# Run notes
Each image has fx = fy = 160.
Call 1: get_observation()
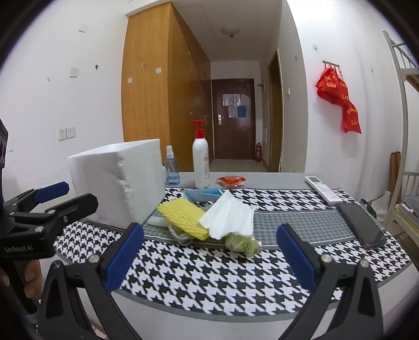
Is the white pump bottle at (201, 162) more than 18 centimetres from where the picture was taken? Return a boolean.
True
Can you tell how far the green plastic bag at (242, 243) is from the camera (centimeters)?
21
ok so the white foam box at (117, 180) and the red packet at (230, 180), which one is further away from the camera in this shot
red packet
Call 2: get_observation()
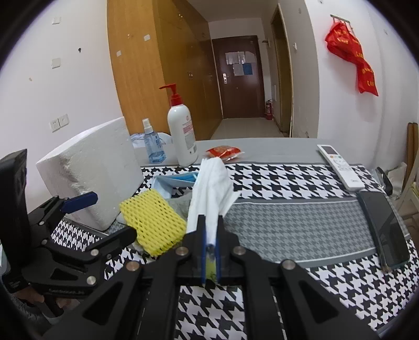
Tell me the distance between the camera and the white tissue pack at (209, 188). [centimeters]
15
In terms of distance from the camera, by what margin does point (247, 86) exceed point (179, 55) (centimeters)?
176
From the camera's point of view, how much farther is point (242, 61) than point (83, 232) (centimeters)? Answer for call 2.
258
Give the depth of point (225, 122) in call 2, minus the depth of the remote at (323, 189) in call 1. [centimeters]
310
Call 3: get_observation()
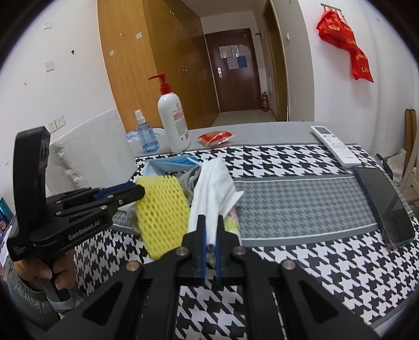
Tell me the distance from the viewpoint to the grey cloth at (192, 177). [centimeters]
23
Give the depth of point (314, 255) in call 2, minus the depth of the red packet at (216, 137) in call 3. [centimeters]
-21
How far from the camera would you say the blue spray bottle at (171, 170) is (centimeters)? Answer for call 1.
50
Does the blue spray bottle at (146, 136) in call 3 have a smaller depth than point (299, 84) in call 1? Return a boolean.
True
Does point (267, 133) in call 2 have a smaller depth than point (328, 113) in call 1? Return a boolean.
False
